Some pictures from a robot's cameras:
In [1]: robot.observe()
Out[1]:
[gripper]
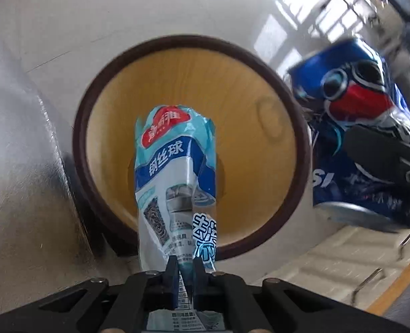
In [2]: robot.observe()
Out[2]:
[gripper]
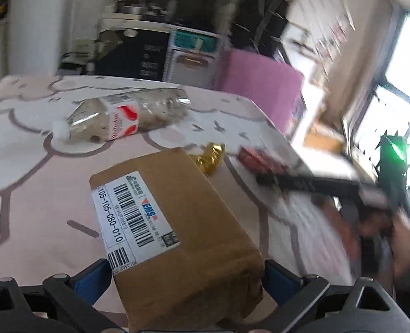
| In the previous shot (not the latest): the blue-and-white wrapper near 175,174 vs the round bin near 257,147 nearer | the blue-and-white wrapper |
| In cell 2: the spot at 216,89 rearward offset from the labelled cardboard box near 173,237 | 73.7 inches |
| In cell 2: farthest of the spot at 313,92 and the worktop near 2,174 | the spot at 313,92 |
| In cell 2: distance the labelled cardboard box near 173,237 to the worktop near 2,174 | 10.1 inches |
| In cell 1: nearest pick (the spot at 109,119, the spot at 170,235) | the spot at 170,235 |
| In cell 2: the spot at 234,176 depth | 13.5 inches |
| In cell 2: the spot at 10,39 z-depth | 57.1 inches |
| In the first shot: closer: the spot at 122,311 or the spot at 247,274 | the spot at 122,311 |
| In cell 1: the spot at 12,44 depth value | 27.8 inches |
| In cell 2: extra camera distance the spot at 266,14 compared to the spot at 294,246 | 58.0 inches |
